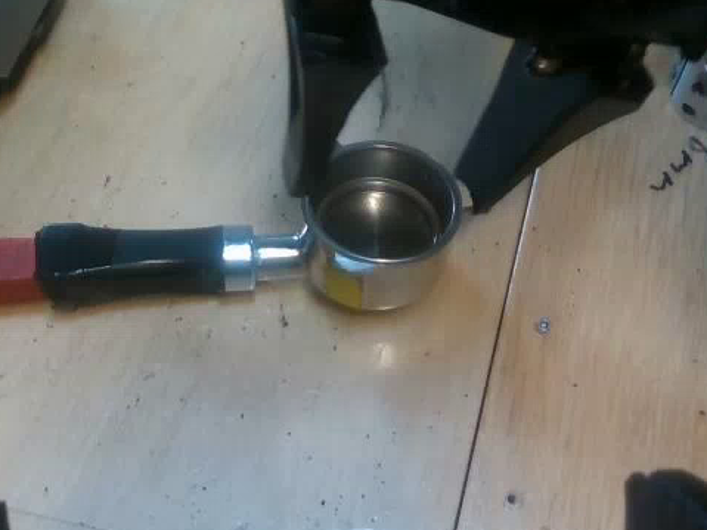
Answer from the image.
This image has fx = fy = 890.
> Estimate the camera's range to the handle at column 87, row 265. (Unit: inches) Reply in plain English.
Seen from the camera, the handle at column 87, row 265 lies at a depth of 13.2 inches.
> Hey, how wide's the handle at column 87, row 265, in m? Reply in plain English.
The real-world width of the handle at column 87, row 265 is close to 0.024 meters.
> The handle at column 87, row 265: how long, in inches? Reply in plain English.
The real-world length of the handle at column 87, row 265 comes to approximately 3.1 inches.
